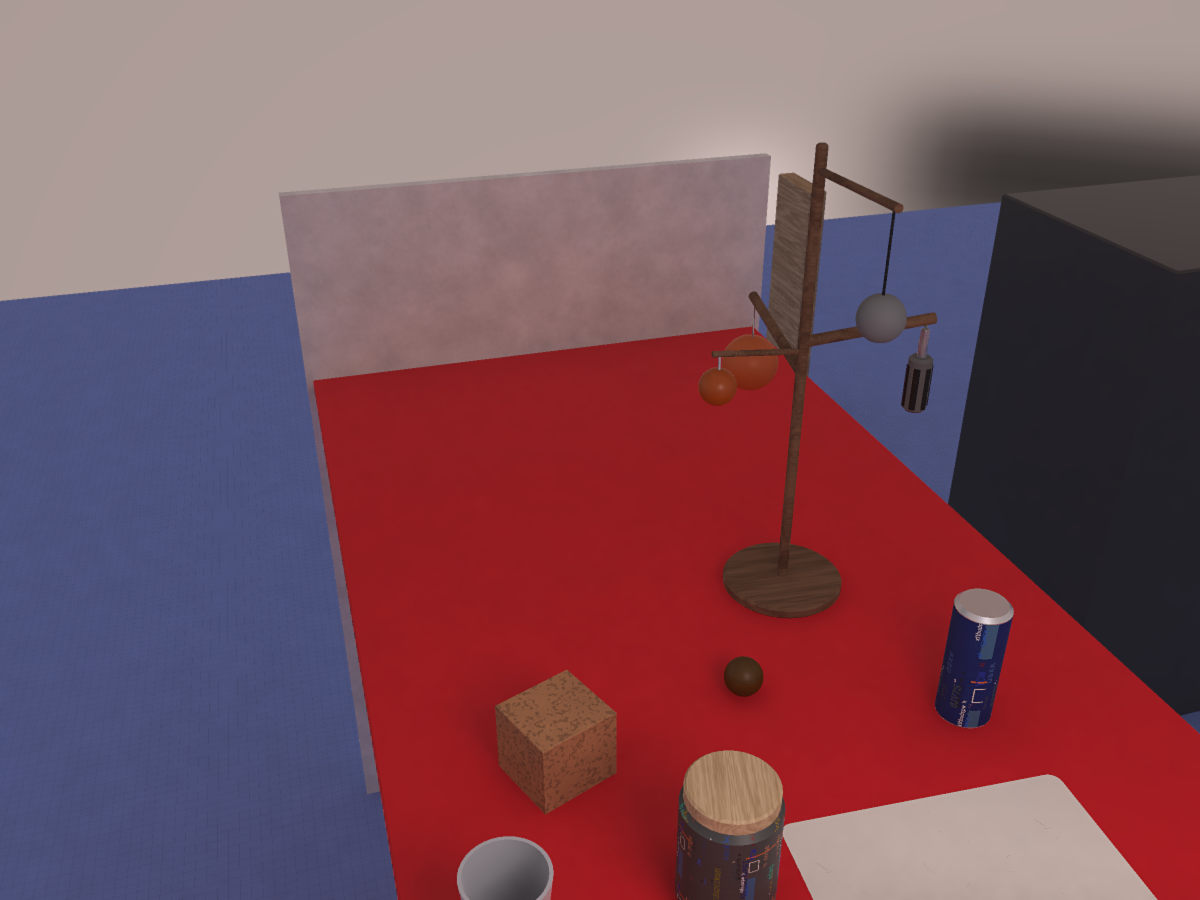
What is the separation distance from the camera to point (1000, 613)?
100.3cm

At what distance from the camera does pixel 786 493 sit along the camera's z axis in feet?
3.961

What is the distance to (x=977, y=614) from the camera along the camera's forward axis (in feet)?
3.288

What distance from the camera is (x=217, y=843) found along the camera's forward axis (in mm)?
2092

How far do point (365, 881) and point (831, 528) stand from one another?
3.901 ft

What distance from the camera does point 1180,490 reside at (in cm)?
204.4

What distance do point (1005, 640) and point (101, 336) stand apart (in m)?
4.027

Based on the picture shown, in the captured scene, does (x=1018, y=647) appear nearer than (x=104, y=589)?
Yes

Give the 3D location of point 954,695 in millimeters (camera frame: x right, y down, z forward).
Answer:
(339, 235, 1047)

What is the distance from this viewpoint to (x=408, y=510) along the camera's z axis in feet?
4.639

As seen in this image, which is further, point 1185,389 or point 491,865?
point 1185,389

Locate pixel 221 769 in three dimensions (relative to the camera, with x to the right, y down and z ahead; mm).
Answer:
(-781, 659, 2259)

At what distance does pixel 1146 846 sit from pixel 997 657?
0.194m

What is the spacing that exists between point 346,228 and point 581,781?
99.7cm

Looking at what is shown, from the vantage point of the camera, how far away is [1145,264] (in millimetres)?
1858

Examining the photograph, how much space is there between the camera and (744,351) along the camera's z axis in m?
1.114

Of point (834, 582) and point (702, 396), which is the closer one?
point (702, 396)
